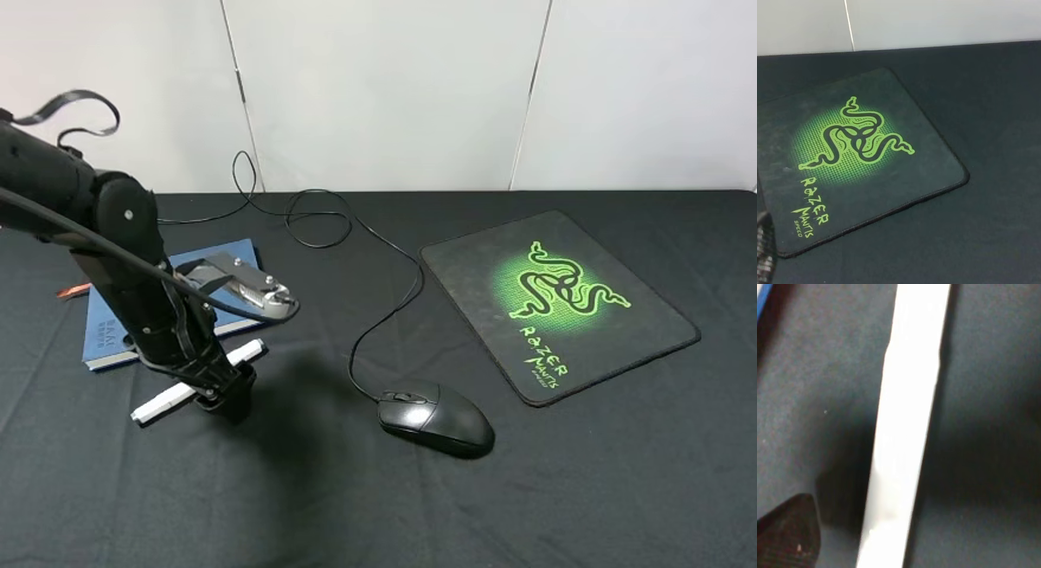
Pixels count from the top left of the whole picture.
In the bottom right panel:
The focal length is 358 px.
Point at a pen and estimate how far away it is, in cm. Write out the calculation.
Pixel: (908, 420)
Opposite edges: (876, 422), (928, 429)
Span in the image = √((928 - 876)² + (429 - 422)²) = 52 px
Actual span ≈ 1.6 cm
Depth = focal length × actual span / span in the image = 358 × 1.6 / 52 = 11.0 cm
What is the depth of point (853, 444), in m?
0.121
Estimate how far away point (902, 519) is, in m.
0.123
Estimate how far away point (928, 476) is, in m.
0.126
